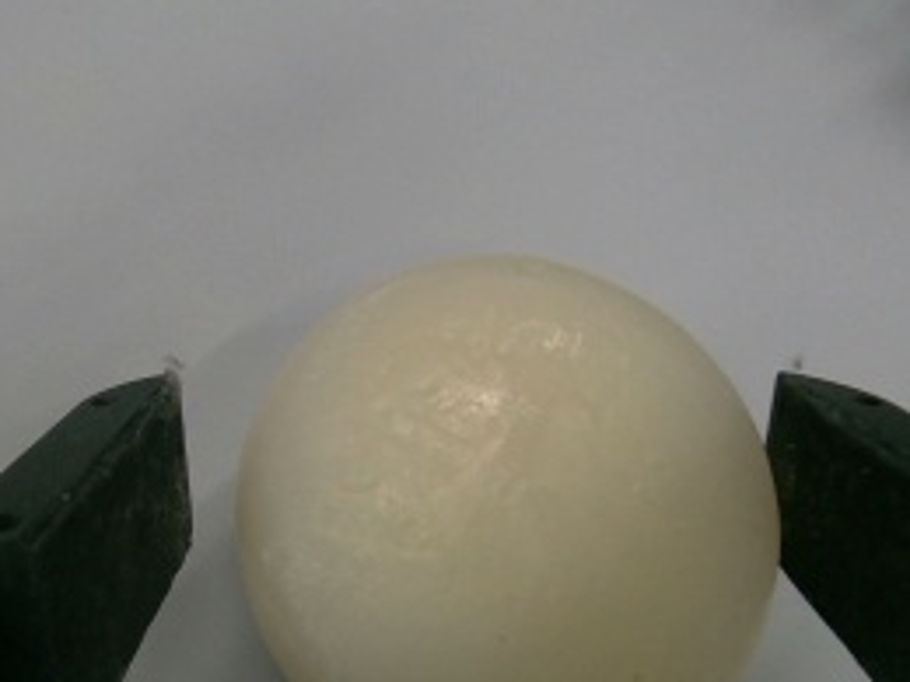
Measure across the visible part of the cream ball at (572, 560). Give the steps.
Real size ≈ 6.3 cm
Edge pixels: (264, 406), (749, 649)
Apparent size = √((749 − 264)² + (649 − 406)²) = 542 px
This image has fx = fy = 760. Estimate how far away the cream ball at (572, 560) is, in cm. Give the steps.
Depth = focal length × real size / apparent size = 760 × 6.3 / 542 = 8.8 cm
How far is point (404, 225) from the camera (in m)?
0.143
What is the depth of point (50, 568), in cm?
6.4
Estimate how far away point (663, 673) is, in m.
0.080
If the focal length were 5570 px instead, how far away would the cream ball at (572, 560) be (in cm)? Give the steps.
Depth = focal length × real size / apparent size = 5570 × 6.3 / 542 = 64.7 cm
